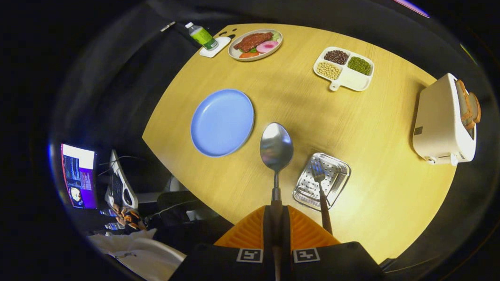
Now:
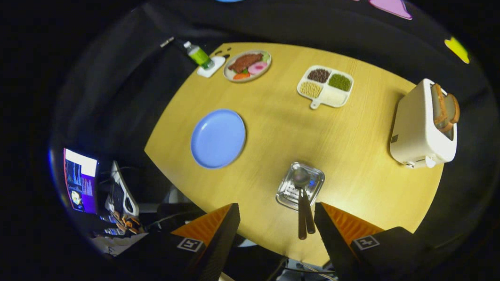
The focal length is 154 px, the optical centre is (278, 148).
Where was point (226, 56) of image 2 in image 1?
[232, 36]
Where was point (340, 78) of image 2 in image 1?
[360, 61]
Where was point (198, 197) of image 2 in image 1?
[199, 189]
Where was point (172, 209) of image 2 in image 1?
[173, 199]
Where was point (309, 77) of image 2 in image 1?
[326, 58]
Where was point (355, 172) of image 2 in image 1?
[376, 164]
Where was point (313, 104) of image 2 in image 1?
[332, 85]
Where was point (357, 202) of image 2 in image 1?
[376, 197]
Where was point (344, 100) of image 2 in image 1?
[365, 85]
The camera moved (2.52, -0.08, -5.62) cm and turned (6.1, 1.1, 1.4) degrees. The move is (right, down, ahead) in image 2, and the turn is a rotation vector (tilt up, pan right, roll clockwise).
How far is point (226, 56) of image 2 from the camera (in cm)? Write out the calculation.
In image 1: (232, 36)
Lens distortion: too large to triangulate
Depth by eye ≈ 59.2 cm
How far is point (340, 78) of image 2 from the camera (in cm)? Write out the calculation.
In image 1: (360, 61)
Lens distortion: too large to triangulate
Depth by eye ≈ 42.8 cm
